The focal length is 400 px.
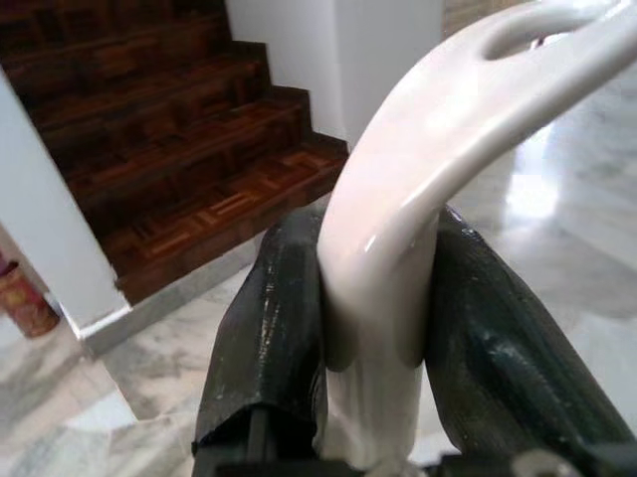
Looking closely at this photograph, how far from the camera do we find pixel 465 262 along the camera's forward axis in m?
0.064

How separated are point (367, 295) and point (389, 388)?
0.026 m

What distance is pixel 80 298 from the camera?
40.28 inches

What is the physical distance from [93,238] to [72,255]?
60mm

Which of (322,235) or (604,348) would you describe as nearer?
(322,235)

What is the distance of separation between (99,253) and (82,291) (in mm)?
108

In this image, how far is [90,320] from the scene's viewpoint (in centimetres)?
106.6

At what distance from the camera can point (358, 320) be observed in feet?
0.215

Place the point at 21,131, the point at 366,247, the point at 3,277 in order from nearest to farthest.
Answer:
the point at 366,247 < the point at 21,131 < the point at 3,277

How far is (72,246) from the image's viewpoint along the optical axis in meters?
0.964

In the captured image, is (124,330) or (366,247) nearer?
(366,247)

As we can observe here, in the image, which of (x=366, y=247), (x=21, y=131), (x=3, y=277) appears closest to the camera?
(x=366, y=247)

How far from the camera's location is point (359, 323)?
0.066m

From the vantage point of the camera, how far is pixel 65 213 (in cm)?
93.1

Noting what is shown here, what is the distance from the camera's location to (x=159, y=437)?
89.5 cm

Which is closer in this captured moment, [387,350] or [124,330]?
[387,350]

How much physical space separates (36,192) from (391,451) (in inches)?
40.52

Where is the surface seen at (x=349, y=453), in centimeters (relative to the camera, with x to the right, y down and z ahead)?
(0.7, 5.0, 9.1)

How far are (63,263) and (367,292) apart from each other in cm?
109.8

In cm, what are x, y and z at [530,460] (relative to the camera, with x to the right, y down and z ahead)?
(3.3, 3.6, 6.3)

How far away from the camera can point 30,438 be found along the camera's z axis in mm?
935

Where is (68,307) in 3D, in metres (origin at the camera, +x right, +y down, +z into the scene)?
(-0.633, 0.190, 1.012)

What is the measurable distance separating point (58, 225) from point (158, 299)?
0.346m
